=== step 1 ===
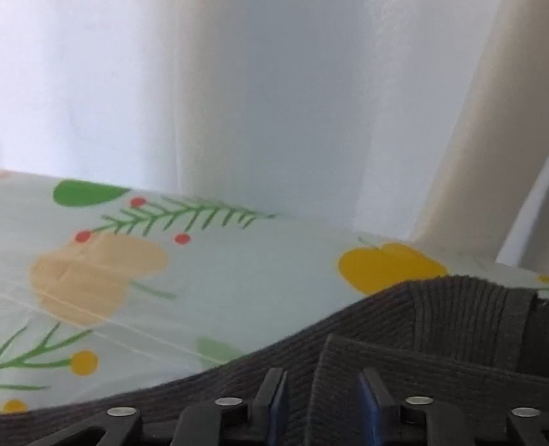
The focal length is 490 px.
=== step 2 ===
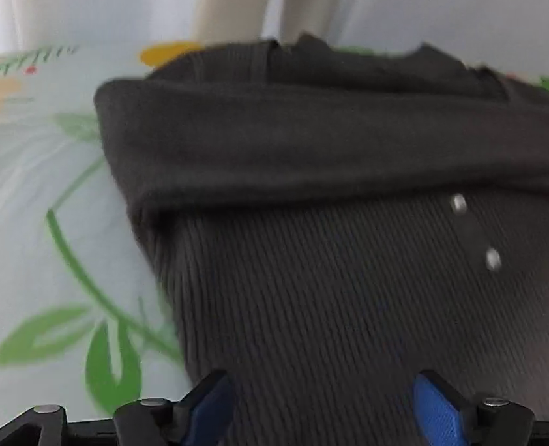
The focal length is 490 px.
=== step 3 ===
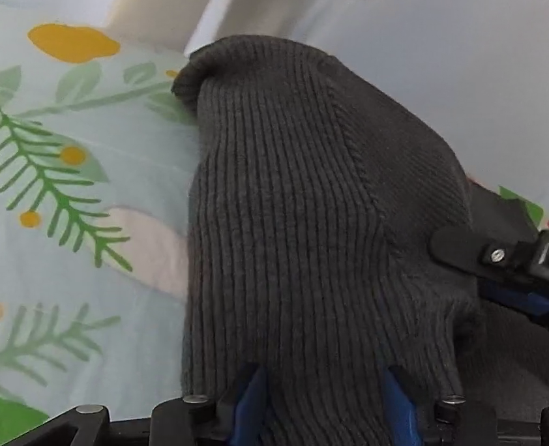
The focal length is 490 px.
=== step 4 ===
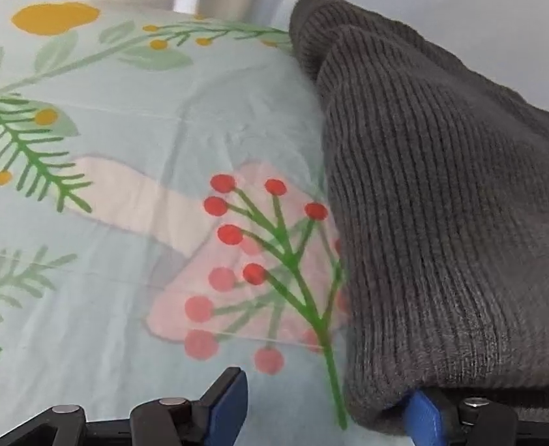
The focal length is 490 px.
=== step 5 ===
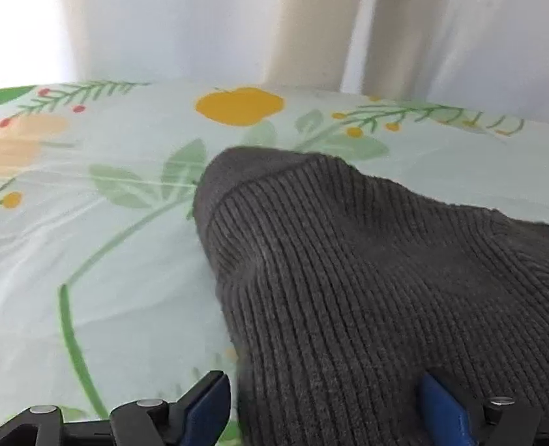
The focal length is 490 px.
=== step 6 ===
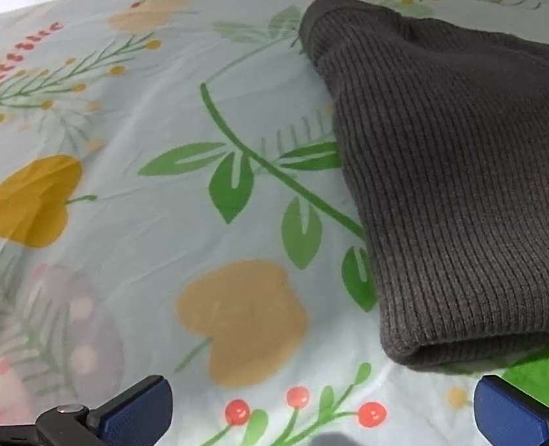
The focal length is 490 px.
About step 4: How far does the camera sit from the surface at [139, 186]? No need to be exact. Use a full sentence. The camera sees the surface at [139, 186] at a depth of 22 centimetres.
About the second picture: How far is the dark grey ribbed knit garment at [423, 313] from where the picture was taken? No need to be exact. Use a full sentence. The camera depth at the dark grey ribbed knit garment at [423, 313] is 23 centimetres.
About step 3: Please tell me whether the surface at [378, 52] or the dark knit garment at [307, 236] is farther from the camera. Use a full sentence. Comparing the surface at [378, 52] with the dark knit garment at [307, 236], the object at greater depth is the surface at [378, 52].
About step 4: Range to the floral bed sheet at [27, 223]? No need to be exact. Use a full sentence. The camera is separated from the floral bed sheet at [27, 223] by 19 centimetres.
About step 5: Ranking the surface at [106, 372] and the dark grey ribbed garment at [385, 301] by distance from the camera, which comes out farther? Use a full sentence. Of the two, the surface at [106, 372] and the dark grey ribbed garment at [385, 301], the farther is the surface at [106, 372].
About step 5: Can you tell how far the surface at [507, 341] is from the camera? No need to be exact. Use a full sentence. The camera is separated from the surface at [507, 341] by 16 centimetres.
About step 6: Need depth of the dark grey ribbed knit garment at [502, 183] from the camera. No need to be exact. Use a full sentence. The distance from the camera to the dark grey ribbed knit garment at [502, 183] is 21 centimetres.
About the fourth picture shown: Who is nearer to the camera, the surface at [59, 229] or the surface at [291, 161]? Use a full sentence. Checking the surface at [59, 229] against the surface at [291, 161], the one with less depth is the surface at [59, 229].
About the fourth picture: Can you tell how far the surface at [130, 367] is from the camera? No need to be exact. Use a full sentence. The surface at [130, 367] sits 17 centimetres from the camera.
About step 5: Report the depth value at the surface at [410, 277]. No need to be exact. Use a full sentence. Looking through the camera, the surface at [410, 277] is about 19 centimetres away.
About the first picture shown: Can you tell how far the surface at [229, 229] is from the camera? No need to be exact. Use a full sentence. The surface at [229, 229] lies at roughly 30 centimetres from the camera.
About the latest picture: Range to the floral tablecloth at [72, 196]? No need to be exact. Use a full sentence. The camera is separated from the floral tablecloth at [72, 196] by 29 centimetres.
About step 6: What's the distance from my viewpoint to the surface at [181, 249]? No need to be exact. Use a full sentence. In camera coordinates, the surface at [181, 249] has a depth of 26 centimetres.
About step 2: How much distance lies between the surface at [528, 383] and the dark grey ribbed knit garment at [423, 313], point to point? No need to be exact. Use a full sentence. The 3D distance between the surface at [528, 383] and the dark grey ribbed knit garment at [423, 313] comes to 6 centimetres.
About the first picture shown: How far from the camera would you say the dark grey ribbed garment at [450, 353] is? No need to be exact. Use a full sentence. The distance between the lens and the dark grey ribbed garment at [450, 353] is 21 centimetres.
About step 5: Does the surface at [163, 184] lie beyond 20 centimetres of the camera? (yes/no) Yes
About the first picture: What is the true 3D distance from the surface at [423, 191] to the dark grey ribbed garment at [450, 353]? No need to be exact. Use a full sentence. A straight line from the surface at [423, 191] to the dark grey ribbed garment at [450, 353] would be 12 centimetres long.
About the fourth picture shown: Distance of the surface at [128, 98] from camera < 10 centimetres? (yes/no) No
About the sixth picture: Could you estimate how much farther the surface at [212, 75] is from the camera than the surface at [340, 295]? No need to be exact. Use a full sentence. The camera's distance to the surface at [212, 75] is greater than its distance to the surface at [340, 295] by 13 centimetres.
